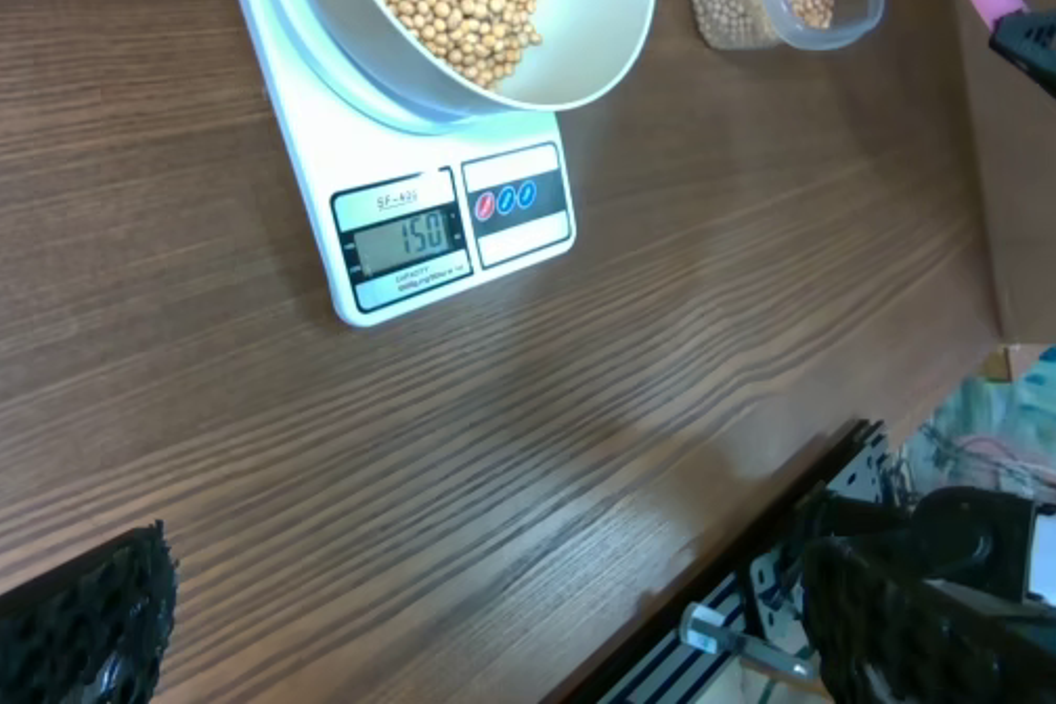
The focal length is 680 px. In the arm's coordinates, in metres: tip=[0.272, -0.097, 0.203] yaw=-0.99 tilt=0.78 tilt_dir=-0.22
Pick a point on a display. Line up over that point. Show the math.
Display: pixel (392, 244)
Spot straight below the gripper: (185, 434)
Gap right in the picture ≈ 0.083 m
Gap up in the picture ≈ 0.085 m
Picture right, in the arm's axes = (cos(yaw), sin(yaw)) = (cos(-0.99), sin(-0.99)) = (0.549, -0.836)
Picture up, in the arm's axes = (-sin(yaw), cos(yaw)) = (0.836, 0.549)
Move = gap right · picture right + gap up · picture up = 0.083 · (0.549, -0.836) + 0.085 · (0.836, 0.549) = (0.117, -0.023) m
Goal = tip + move = (0.272, -0.097) + (0.117, -0.023) = (0.389, -0.120) m
Length of the move = √(0.117² + (-0.023)²) = 0.119 m
Lined up already (within 0.02 m)? 0.119 ≥ 0.02, so no
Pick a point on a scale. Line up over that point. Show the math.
Scale: pixel (434, 187)
Spot straight below the gripper: (185, 434)
Gap right in the picture ≈ 0.103 m
Gap up in the picture ≈ 0.114 m
Picture right, in the arm's axes = (cos(yaw), sin(yaw)) = (cos(-0.99), sin(-0.99)) = (0.549, -0.836)
Picture up, in the arm's axes = (-sin(yaw), cos(yaw)) = (0.836, 0.549)
Move = gap right · picture right + gap up · picture up = 0.103 · (0.549, -0.836) + 0.114 · (0.836, 0.549) = (0.152, -0.024) m
Goal = tip + move = (0.272, -0.097) + (0.152, -0.024) = (0.424, -0.121) m
Length of the move = √(0.152² + (-0.024)²) = 0.154 m
Lined up already (within 0.02 m)? 0.154 ≥ 0.02, so no
